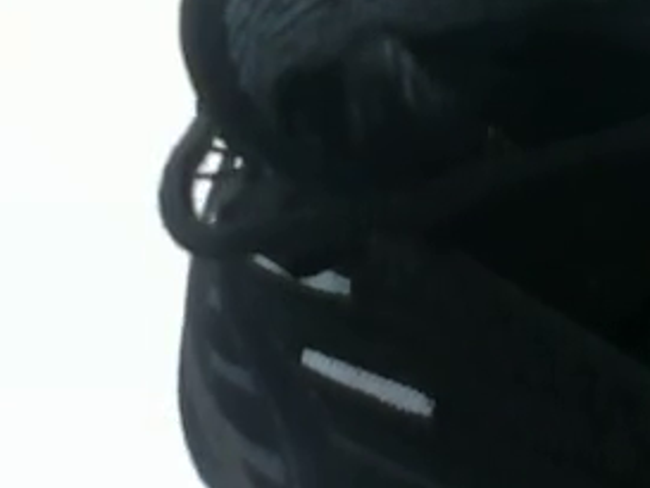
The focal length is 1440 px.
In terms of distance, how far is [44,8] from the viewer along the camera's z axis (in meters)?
0.58

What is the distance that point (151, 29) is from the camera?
57.2 centimetres

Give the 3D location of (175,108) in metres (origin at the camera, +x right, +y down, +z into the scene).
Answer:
(-0.057, -0.052, 0.549)

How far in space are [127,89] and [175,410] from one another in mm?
142

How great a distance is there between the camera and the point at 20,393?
1.583 feet

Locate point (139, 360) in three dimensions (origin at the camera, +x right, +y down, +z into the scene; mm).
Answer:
(-63, 39, 487)

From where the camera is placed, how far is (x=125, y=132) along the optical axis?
21.39 inches

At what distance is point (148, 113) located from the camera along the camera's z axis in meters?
0.55

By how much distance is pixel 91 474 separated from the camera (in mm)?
464

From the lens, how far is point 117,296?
502 millimetres

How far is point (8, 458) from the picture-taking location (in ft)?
1.54

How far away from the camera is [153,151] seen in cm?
53.7

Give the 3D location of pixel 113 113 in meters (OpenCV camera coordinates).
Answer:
(-0.081, -0.050, 0.549)
